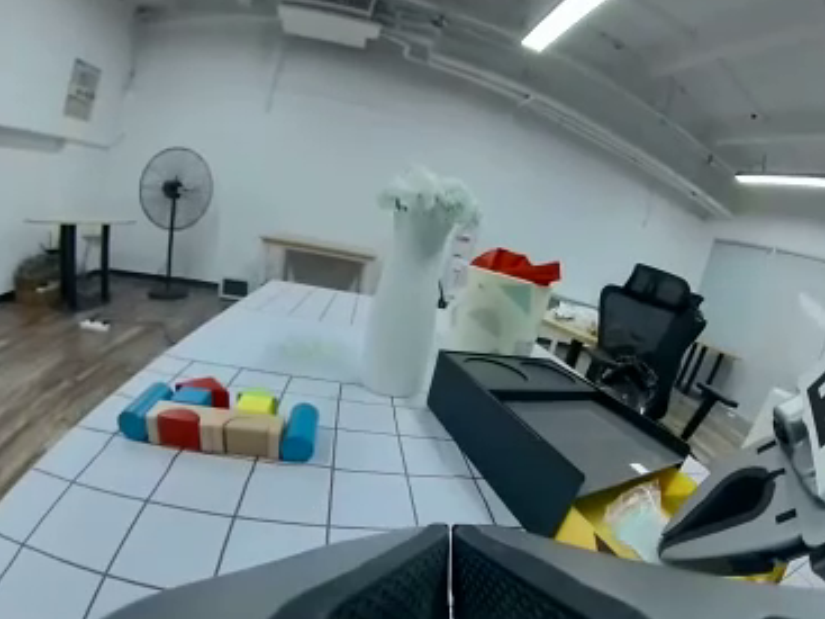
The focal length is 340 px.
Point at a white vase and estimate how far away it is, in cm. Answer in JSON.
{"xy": [403, 309], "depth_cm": 42.6}
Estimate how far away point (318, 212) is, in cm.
325.6
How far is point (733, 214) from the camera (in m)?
4.129
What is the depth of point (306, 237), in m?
3.289
